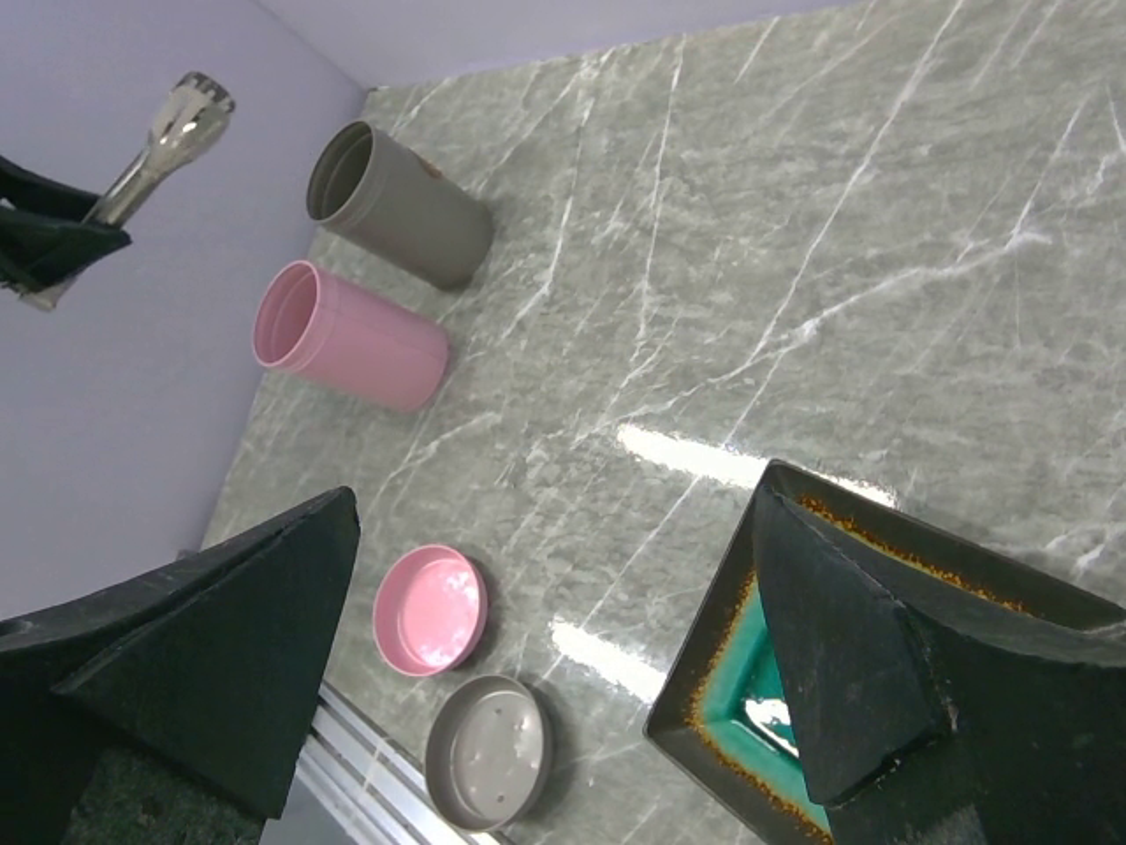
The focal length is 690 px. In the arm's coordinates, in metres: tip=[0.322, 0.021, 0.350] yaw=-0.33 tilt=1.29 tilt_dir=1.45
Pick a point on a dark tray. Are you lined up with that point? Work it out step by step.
Dark tray: at (716, 722)
Going straight down, the gripper lands at: (910, 609)
Offset right in the picture ≈ -0.123 m
Offset up in the picture ≈ -0.066 m
Picture right, in the arm's axes = (cos(yaw), sin(yaw)) = (cos(-0.33), sin(-0.33)) = (0.946, -0.324)
Picture up, in the arm's axes = (-sin(yaw), cos(yaw)) = (0.324, 0.946)
Move = offset right × picture right + offset up × picture up = -0.123 × (0.946, -0.324) + (-0.066) × (0.324, 0.946) = (-0.138, -0.023) m
New position = tip + move = (0.322, 0.021) + (-0.138, -0.023) = (0.184, -0.002) m
Distance to move = √((-0.138)² + (-0.023)²) = 0.140 m
Lined up (within 0.02 m)? 0.140 ≥ 0.02, so no
